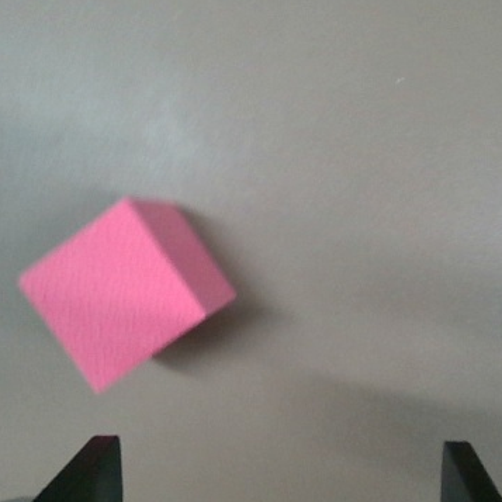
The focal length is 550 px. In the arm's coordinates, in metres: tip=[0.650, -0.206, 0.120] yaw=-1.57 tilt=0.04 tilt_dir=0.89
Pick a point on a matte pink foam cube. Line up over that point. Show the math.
Matte pink foam cube: pixel (132, 281)
Going straight down, the gripper lands at: (305, 366)
Error right in the picture ≈ -0.068 m
Error up in the picture ≈ 0.051 m
Picture right, in the arm's axes = (cos(yaw), sin(yaw)) = (cos(-1.57), sin(-1.57)) = (0.001, -1.000)
Picture up, in the arm's axes = (-sin(yaw), cos(yaw)) = (1.000, 0.001)
Move = error right × picture right + error up × picture up = -0.068 × (0.001, -1.000) + 0.051 × (1.000, 0.001) = (0.051, 0.068) m
New position = tip + move = (0.650, -0.206) + (0.051, 0.068) = (0.701, -0.138) m
Length of the move = √(0.051² + 0.068²) = 0.085 m
Already lined up (within 0.02 m)? 0.085 ≥ 0.02, so no
